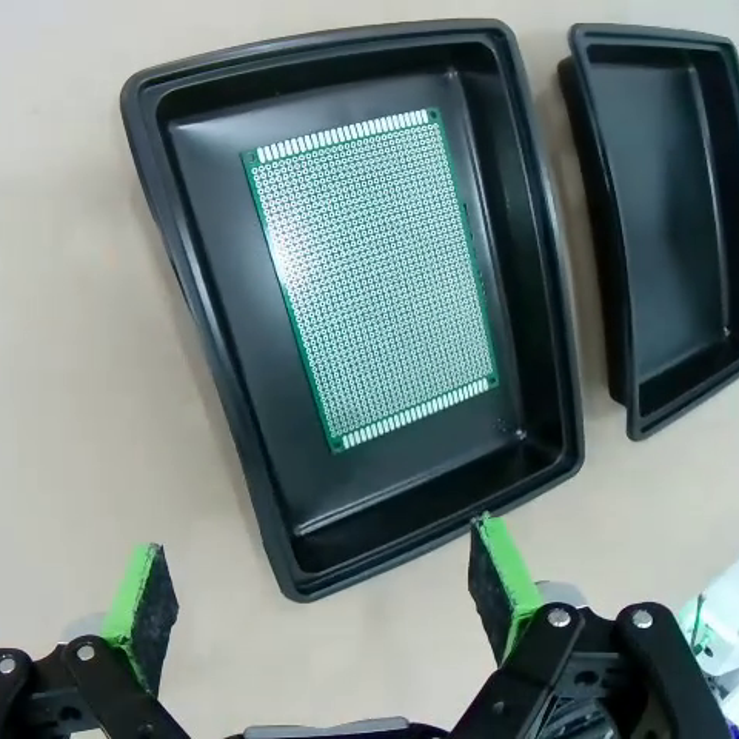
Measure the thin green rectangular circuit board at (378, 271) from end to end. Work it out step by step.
Real size ~ 11.8 cm
Endpoints: (339, 128), (419, 419)
Size in the image = sqrt((419 - 339)**2 + (419 - 128)**2) = 302 px
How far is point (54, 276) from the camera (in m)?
0.171
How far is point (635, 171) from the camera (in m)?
0.234
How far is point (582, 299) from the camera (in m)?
0.243
